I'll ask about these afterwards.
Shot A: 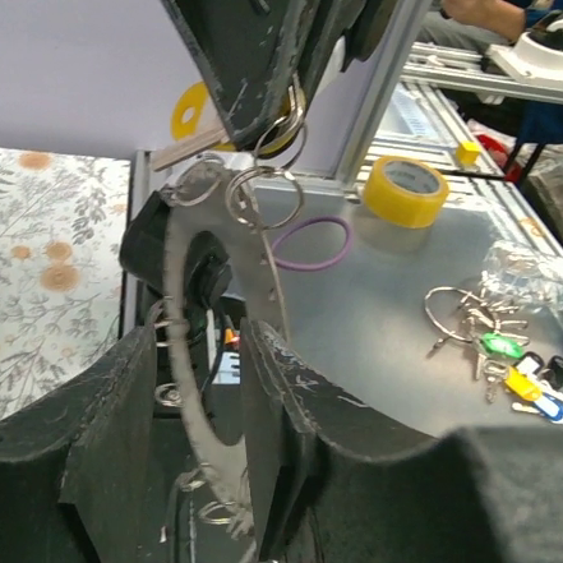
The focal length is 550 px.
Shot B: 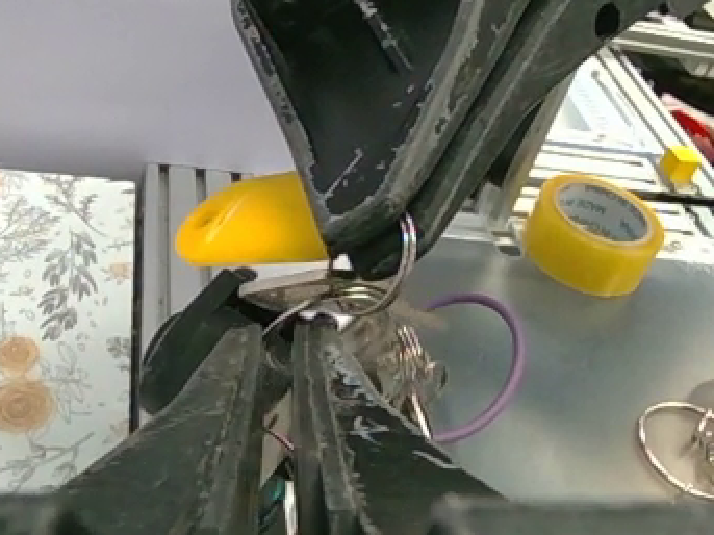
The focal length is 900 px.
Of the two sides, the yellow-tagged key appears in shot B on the left.
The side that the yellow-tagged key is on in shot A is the right.
